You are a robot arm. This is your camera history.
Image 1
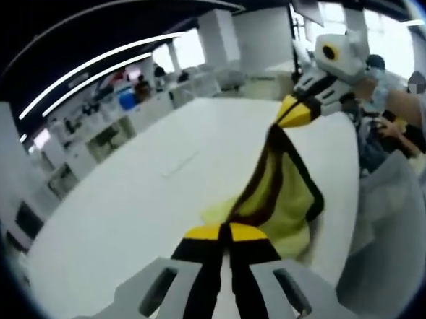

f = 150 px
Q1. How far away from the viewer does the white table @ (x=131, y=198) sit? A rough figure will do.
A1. 0.5 m

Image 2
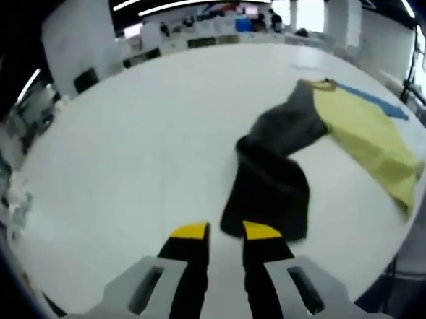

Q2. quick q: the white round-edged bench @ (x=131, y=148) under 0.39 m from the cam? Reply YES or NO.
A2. YES

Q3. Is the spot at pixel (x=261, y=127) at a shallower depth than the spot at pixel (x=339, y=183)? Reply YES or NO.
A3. NO

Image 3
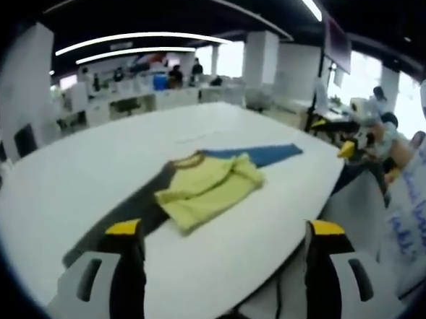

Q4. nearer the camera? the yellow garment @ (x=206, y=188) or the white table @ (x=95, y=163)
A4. the yellow garment

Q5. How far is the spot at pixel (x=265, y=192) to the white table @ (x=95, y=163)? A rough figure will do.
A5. 0.6 m

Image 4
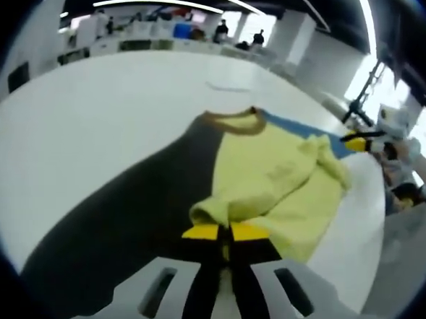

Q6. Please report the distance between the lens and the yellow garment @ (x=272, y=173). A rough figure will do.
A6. 0.2 m

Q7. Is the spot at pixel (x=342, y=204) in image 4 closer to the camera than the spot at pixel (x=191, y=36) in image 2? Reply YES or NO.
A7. YES

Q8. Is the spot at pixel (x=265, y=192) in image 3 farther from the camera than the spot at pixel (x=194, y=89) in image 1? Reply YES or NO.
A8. NO

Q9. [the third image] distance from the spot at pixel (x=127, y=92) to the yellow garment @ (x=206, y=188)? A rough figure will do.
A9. 2.3 m

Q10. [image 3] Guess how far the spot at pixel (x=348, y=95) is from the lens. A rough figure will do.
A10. 2.5 m

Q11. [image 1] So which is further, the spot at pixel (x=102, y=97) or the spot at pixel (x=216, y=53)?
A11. the spot at pixel (x=102, y=97)

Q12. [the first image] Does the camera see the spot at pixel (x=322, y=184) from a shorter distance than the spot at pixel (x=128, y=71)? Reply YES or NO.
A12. YES

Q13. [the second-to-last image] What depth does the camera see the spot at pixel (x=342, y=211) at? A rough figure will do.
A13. 0.3 m

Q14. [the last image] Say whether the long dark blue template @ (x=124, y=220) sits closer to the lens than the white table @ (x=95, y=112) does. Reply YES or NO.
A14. YES

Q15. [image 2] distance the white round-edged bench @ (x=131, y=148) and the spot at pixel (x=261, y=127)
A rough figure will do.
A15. 0.2 m

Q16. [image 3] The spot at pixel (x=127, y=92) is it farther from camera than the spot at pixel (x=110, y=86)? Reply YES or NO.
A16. NO

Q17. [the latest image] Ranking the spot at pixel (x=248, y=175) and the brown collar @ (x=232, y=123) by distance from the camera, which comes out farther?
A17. the brown collar @ (x=232, y=123)

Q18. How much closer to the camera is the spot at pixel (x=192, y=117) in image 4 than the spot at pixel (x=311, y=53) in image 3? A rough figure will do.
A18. 2.9 m

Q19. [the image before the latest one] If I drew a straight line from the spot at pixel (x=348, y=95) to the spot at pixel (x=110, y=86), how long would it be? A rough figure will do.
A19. 7.1 m

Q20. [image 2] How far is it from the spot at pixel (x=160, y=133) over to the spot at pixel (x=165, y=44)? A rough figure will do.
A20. 2.2 m

